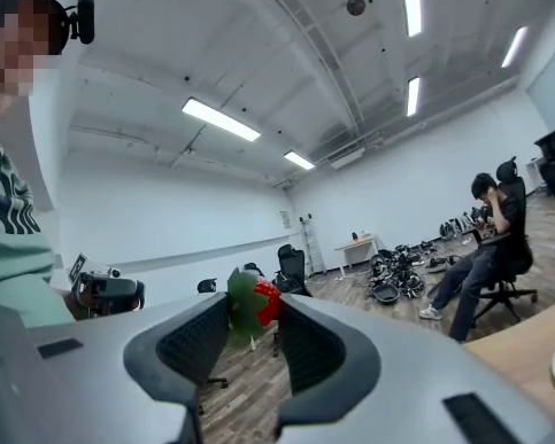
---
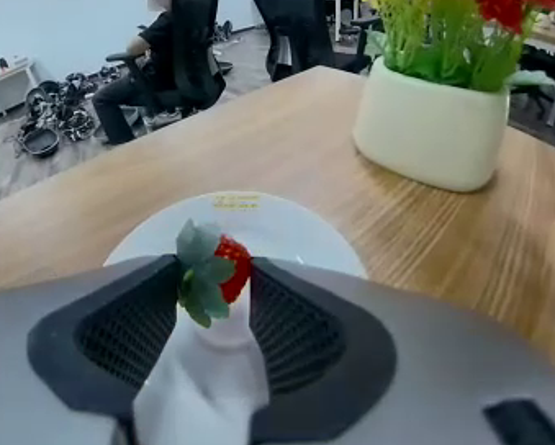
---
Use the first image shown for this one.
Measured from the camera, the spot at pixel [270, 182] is 5.0 m away.
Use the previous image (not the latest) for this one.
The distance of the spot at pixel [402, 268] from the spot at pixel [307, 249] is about 2.9 m.
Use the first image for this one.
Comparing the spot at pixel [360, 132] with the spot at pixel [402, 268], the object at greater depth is the spot at pixel [360, 132].
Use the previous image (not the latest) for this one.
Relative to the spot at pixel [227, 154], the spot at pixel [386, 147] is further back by 0.8 m.
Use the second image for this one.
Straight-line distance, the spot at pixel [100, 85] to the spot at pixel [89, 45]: 1.0 m.
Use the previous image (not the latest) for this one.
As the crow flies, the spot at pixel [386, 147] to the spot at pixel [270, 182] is 3.4 m.
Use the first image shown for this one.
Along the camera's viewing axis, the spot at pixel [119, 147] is 1.8 m out.
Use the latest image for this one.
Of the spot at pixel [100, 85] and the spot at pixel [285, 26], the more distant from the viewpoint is the spot at pixel [100, 85].
